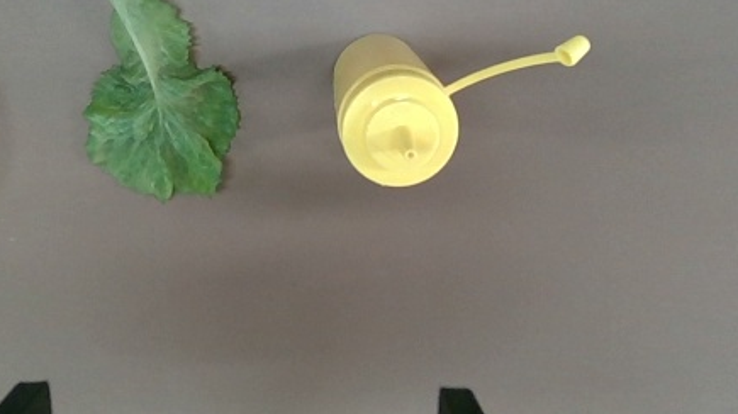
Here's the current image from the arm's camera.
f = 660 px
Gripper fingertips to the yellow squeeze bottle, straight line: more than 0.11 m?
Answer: Yep
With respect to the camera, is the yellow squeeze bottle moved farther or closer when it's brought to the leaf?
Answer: Farther
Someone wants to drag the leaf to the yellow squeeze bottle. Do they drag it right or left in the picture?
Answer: Right
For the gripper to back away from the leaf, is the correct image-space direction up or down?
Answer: Down
